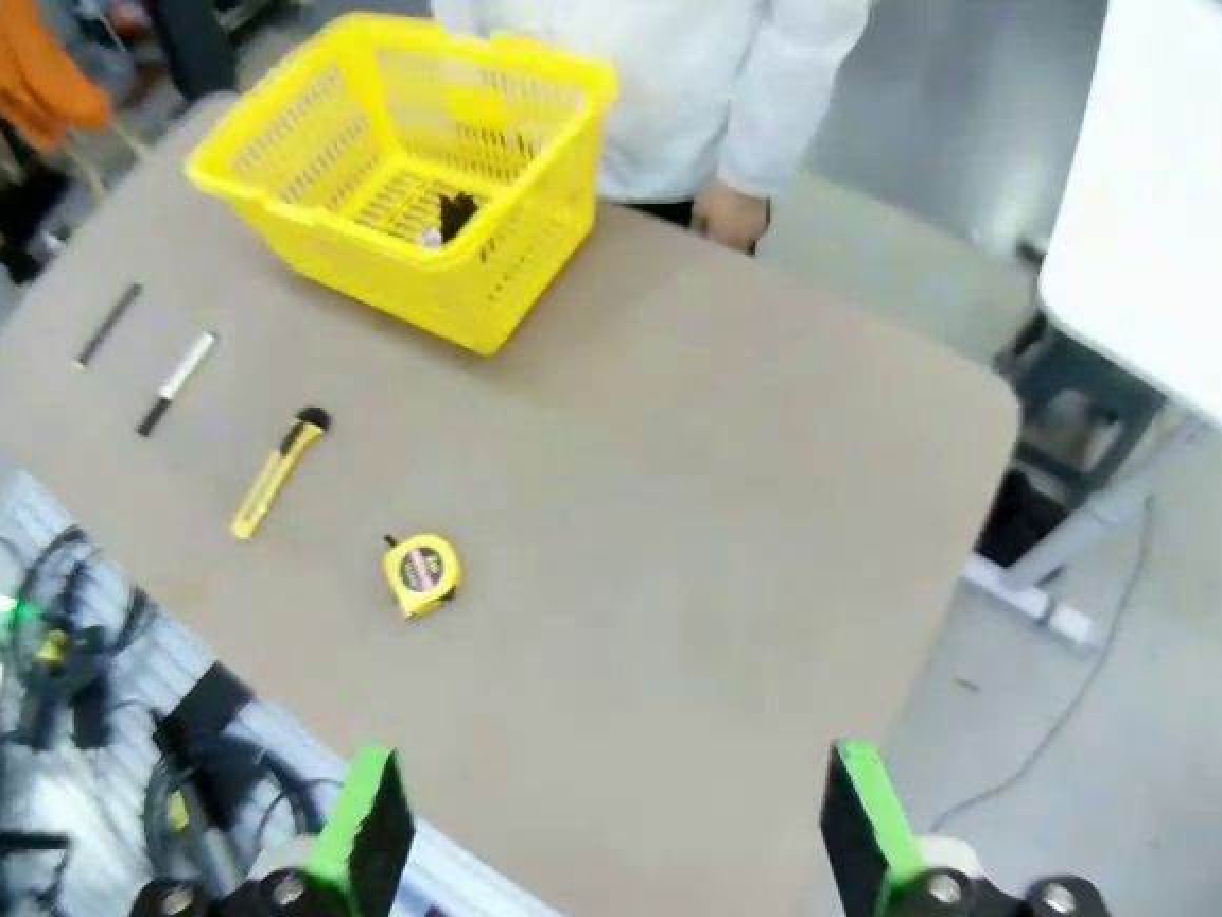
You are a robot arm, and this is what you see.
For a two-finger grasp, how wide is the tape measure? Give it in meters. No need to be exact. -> approximately 0.06 meters
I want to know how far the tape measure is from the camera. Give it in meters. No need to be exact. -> approximately 0.62 meters
